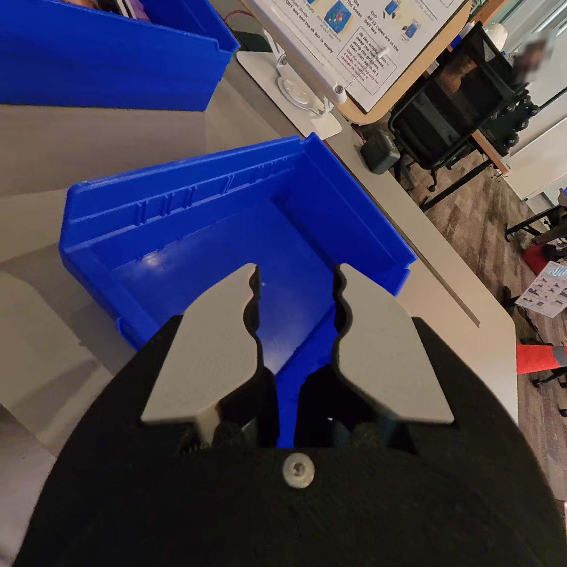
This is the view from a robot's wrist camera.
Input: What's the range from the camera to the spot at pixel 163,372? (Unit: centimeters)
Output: The spot at pixel 163,372 sits about 7.5 cm away.
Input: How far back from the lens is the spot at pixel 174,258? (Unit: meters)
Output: Looks like 0.286 m.
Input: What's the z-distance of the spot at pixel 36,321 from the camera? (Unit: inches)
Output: I'd say 8.4 in.
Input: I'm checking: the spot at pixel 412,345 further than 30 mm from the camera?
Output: Yep
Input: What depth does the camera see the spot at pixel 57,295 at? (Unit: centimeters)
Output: Approximately 22.6 cm.
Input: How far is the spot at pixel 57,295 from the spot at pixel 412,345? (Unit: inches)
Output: Roughly 10.4 in in a straight line.
